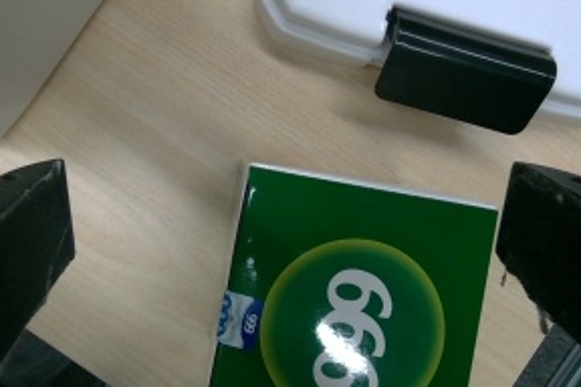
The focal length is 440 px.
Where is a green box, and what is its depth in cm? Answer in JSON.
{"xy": [356, 295], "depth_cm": 12.6}
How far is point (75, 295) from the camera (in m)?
0.200
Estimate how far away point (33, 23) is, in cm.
15.6
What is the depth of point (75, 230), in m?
0.200
